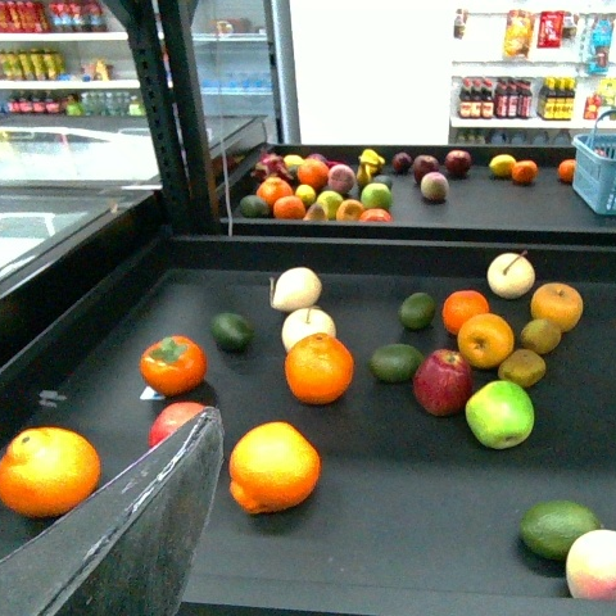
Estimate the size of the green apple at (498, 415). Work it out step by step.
True span ≈ 8.4 cm
Opposite edges: (471, 429), (530, 399)
Span in pixels = sqrt((530 - 471)^2 + (429 - 399)^2) = 66 px
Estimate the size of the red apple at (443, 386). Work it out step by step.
True span ≈ 8.8 cm
Opposite edges: (443, 349), (443, 415)
Span in pixels = 415 - 349 = 66 px
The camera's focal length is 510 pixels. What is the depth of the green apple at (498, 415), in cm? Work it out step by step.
Depth = focal length * true span / span in pixels = 510 * 8.4 / 66 = 64.9 cm
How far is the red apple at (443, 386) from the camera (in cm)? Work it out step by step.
Depth = focal length * true span / span in pixels = 510 * 8.8 / 66 = 68.0 cm
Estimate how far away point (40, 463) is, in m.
0.528
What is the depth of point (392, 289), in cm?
101.5
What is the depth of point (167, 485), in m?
0.079
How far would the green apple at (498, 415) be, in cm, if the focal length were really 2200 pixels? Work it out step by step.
Depth = focal length * true span / span in pixels = 2200 * 8.4 / 66 = 280.0 cm
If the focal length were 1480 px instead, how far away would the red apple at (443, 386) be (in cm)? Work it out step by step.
Depth = focal length * true span / span in pixels = 1480 * 8.8 / 66 = 197.3 cm
